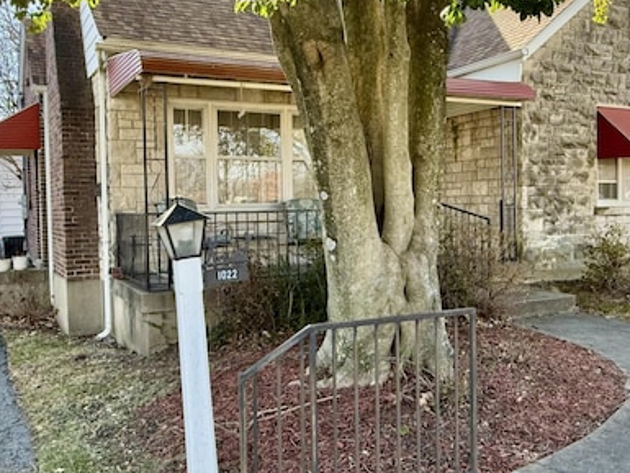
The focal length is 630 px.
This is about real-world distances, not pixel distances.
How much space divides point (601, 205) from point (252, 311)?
720 cm

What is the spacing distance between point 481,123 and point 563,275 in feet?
9.63

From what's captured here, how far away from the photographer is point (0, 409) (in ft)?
19.7

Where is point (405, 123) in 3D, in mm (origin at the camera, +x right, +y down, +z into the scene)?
(709, -889, 4930)

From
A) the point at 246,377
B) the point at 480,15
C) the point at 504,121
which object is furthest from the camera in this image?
the point at 480,15

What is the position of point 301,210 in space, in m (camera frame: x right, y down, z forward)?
(-0.17, -0.35, 8.45)

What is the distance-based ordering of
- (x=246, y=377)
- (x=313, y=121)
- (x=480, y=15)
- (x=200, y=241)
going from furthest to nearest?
(x=480, y=15), (x=313, y=121), (x=200, y=241), (x=246, y=377)

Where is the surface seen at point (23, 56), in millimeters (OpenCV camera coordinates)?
(-5951, -3689, 13020)

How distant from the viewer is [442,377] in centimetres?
497

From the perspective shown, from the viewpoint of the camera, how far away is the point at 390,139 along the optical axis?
4893 mm

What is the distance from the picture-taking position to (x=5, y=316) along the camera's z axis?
1090cm

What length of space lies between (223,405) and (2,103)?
70.6ft

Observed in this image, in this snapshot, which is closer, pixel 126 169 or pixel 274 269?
pixel 274 269

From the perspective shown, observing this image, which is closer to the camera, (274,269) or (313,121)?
(313,121)

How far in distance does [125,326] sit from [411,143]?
4.71 metres

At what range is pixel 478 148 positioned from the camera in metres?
11.0

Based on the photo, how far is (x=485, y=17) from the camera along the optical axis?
12.4 m

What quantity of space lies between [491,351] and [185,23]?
663 centimetres

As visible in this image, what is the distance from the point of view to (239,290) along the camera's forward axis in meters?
6.65

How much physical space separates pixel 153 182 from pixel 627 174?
8.23 metres

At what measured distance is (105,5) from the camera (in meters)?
9.06

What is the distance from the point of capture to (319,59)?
459 centimetres
